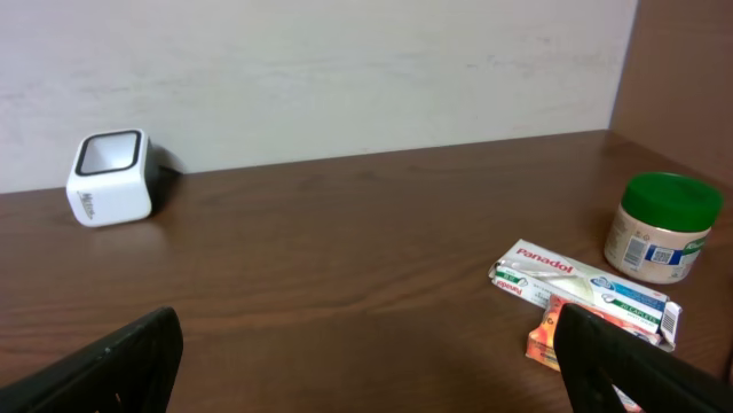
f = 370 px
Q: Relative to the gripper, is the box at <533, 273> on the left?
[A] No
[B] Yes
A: A
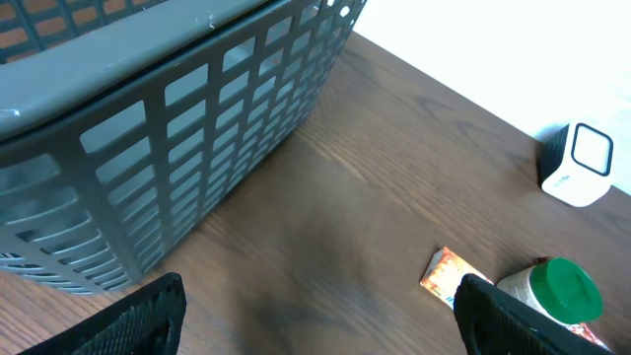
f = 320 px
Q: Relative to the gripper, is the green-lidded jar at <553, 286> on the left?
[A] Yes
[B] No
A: B
